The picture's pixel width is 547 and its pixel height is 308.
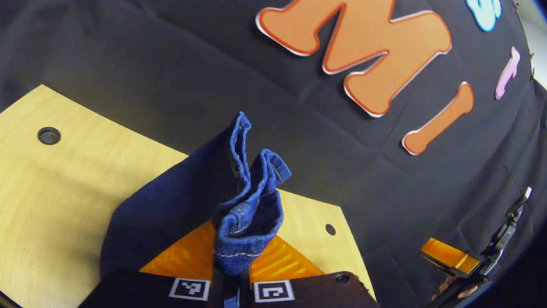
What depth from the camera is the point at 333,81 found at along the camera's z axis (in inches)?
17.43

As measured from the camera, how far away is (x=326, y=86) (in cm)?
45.3

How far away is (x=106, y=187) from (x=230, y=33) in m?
0.424

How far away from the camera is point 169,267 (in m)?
0.080

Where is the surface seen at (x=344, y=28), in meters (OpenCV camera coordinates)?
(0.144, -0.256, 0.341)

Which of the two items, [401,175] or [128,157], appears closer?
[128,157]

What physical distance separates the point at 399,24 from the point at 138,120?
65.9 cm

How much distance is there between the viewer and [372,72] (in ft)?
1.385

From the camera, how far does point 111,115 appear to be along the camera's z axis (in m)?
0.452

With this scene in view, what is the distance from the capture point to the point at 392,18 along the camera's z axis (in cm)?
32.3

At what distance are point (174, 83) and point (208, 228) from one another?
1.307ft

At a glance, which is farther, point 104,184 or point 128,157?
point 128,157

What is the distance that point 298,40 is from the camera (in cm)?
36.0

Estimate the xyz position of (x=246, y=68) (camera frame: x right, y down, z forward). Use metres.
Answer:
(-0.049, -0.188, 0.403)

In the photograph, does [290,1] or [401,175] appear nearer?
[290,1]

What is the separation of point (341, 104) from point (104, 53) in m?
0.544

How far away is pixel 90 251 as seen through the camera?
24.5 cm
